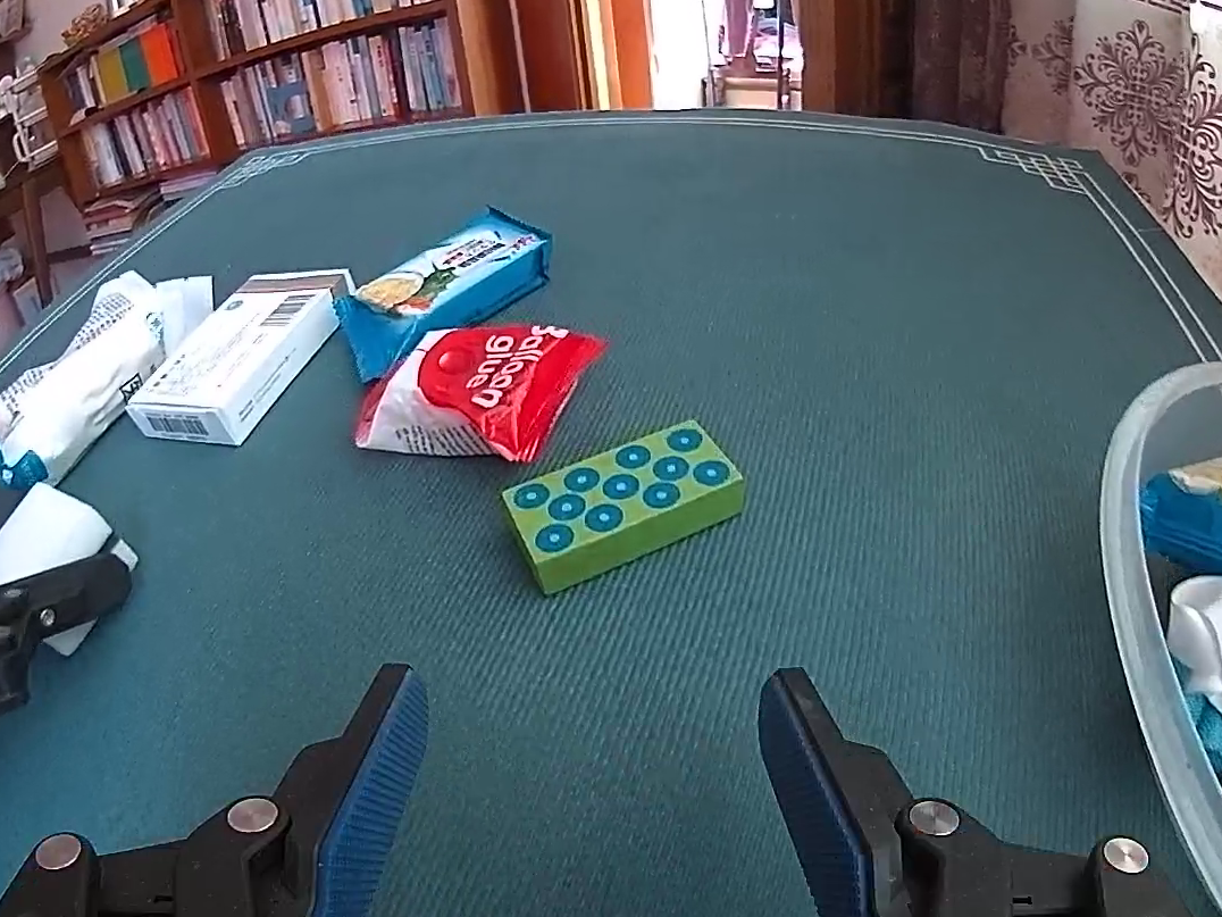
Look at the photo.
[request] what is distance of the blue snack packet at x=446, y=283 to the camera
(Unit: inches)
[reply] 10.6
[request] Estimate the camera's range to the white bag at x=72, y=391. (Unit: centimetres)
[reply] 24.0
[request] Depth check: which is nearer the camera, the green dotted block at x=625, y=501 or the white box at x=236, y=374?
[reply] green dotted block
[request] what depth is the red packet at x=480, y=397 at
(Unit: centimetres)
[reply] 20.2
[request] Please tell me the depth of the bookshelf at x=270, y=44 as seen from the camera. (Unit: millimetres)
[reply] 1286
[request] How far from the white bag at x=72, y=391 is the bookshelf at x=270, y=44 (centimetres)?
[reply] 156.0
